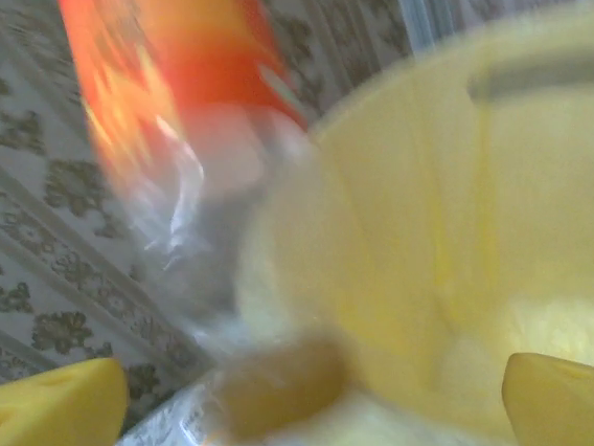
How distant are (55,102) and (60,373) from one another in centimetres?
39.5

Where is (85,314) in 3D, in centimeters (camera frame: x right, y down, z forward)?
(-26.3, 11.4, 51.4)

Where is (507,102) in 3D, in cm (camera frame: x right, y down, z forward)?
(15.6, -8.9, 29.4)

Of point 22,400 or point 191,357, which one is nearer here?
point 22,400

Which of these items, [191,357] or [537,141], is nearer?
[537,141]

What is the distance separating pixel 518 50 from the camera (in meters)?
0.268

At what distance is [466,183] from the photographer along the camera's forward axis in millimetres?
337

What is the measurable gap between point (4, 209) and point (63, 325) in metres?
0.163

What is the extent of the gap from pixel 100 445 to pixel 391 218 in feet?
0.892

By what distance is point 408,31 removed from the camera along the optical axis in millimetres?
523

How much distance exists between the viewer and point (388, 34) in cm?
51.4

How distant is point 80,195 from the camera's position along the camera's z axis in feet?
1.471

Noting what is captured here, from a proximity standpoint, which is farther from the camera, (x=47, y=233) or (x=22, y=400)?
(x=47, y=233)

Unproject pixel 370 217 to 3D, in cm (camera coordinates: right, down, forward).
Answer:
(5.6, -0.4, 31.0)

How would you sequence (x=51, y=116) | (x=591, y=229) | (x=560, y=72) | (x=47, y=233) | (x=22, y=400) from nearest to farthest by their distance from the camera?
(x=22, y=400) < (x=560, y=72) < (x=591, y=229) < (x=51, y=116) < (x=47, y=233)

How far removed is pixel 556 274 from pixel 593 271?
0.028m

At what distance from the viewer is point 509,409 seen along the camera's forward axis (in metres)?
0.091

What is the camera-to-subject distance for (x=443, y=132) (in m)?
0.310

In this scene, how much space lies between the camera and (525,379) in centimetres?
8.4

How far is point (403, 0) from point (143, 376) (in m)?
0.618

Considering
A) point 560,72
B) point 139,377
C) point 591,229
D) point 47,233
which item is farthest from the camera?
point 139,377

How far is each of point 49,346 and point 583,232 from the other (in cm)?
59.3

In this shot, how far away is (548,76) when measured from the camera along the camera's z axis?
27.3cm
